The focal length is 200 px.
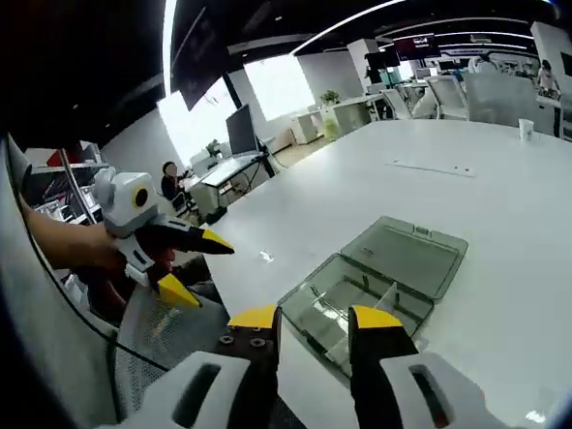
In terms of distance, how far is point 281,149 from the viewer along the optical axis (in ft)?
15.66

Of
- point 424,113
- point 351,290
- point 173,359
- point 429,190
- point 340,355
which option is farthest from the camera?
point 424,113

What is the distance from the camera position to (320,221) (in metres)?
0.46

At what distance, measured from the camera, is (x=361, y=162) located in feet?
2.13

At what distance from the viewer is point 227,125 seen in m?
1.06

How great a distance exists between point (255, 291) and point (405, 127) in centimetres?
98.8

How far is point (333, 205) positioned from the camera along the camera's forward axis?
0.49 meters

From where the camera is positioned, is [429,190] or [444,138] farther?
[444,138]

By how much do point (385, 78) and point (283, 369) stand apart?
4.25 metres

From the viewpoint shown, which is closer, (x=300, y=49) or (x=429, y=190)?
(x=429, y=190)

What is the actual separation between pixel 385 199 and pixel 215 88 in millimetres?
4420

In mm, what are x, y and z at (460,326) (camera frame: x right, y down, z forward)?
(197, 133, 143)

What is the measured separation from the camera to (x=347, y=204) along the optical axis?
46.5 centimetres

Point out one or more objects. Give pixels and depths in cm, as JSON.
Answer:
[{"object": "thin pale divider", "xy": [386, 298], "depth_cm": 19.4}, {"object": "fixture", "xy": [369, 281], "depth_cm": 25.0}]

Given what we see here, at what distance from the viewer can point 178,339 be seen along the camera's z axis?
224 mm

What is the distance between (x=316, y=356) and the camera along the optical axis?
0.682ft

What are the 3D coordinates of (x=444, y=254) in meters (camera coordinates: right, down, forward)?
(0.217, 0.056, 0.216)

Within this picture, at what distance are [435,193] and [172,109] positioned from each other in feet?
14.88
